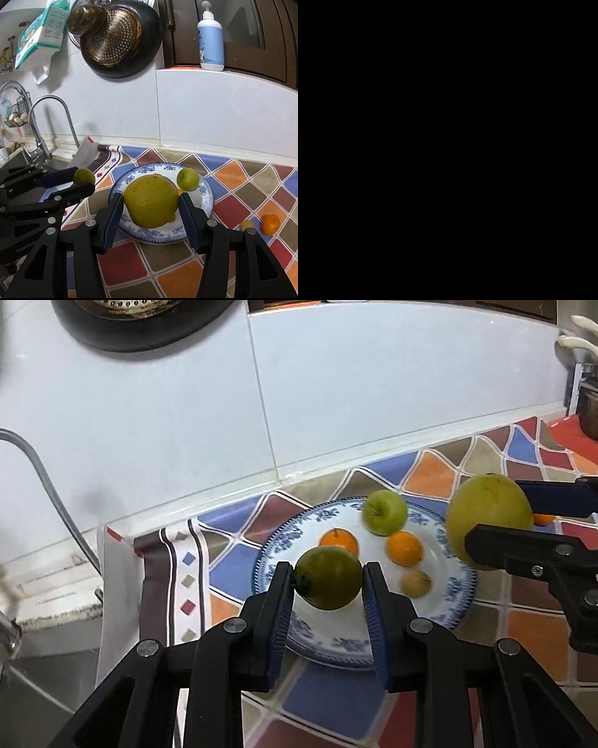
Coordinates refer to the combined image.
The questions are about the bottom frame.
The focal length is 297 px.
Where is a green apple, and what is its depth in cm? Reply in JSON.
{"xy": [385, 512], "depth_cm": 30.2}
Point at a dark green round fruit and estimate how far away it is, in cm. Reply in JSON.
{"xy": [329, 577], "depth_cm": 11.4}
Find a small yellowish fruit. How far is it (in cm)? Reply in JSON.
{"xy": [416, 583], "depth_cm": 24.1}
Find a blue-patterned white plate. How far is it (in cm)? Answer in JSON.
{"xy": [456, 582], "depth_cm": 24.7}
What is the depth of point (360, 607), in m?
0.25
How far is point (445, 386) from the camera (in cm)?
39.4
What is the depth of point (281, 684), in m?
0.20
